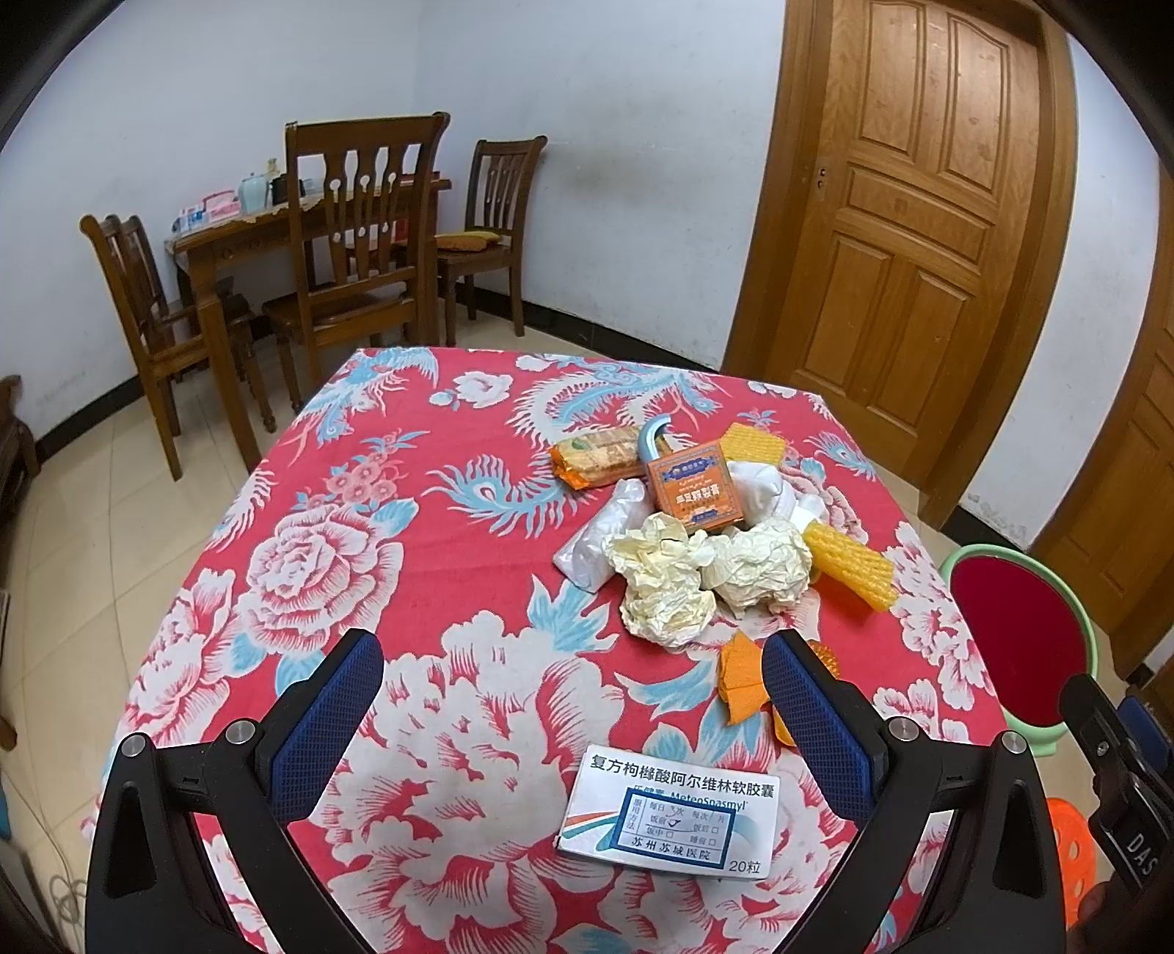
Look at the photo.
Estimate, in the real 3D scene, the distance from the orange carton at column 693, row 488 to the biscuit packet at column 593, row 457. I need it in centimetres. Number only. 8.8
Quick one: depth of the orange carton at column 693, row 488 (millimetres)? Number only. 256
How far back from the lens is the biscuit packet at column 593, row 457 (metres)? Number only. 0.321
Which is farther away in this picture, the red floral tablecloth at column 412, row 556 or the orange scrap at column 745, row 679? red floral tablecloth
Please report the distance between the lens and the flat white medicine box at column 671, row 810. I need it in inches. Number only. 5.9
